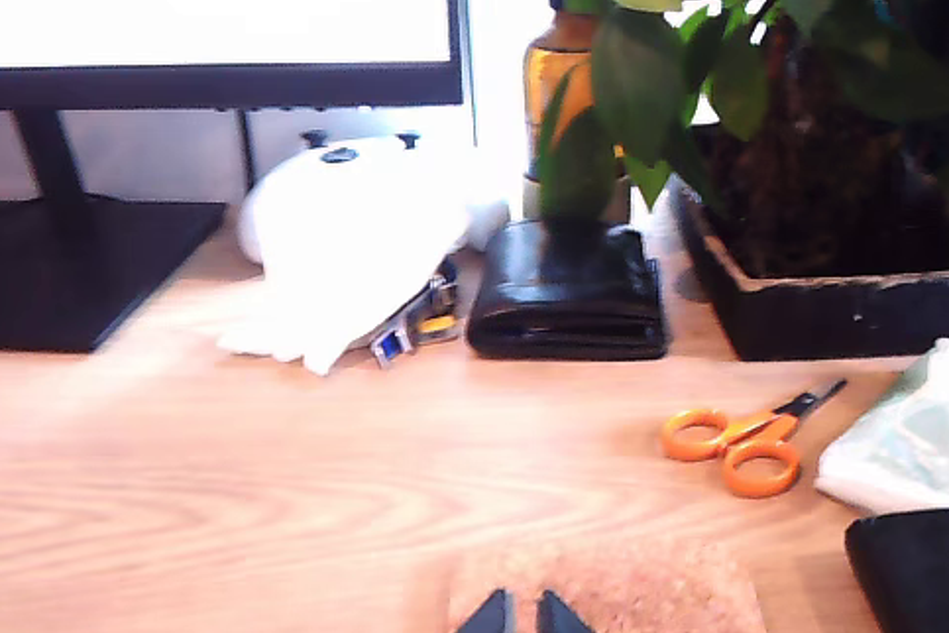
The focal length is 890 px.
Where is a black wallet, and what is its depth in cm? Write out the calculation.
Pixel: (568, 287)
Endpoints: (480, 289), (659, 289)
Size in pixels = 659 - 480 = 179 px
Actual size ≈ 8.7 cm
Depth = focal length * actual size / size in pixels = 890 * 8.7 / 179 = 43.3 cm
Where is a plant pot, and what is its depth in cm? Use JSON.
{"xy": [865, 315], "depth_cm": 39.9}
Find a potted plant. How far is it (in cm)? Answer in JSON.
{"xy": [836, 61], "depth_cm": 36.3}
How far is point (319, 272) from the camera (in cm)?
43.4
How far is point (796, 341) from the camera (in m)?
0.408
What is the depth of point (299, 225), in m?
0.442
